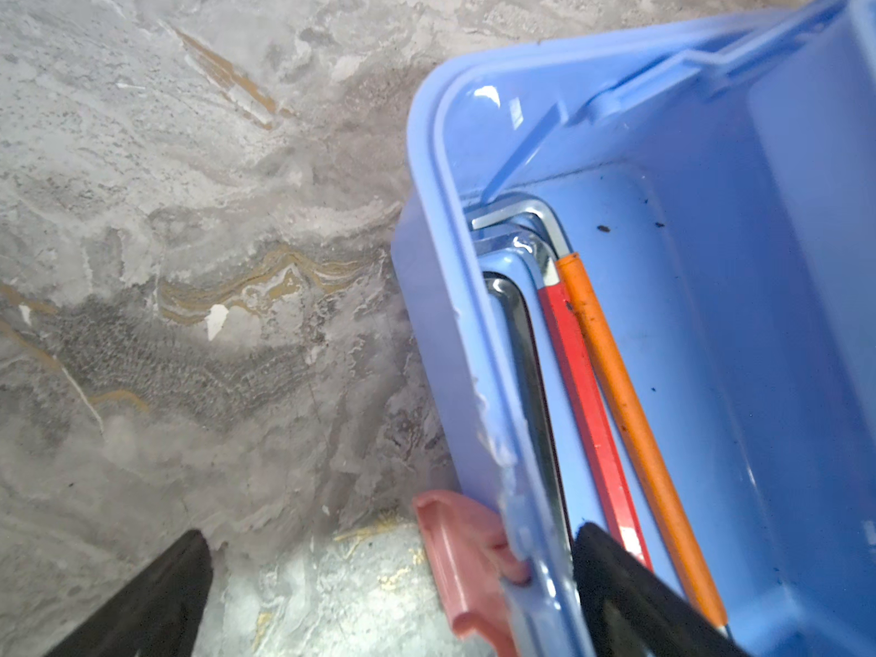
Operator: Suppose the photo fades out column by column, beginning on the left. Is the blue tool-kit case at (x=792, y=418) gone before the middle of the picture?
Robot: no
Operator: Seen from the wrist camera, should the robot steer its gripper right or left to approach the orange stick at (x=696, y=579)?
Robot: right
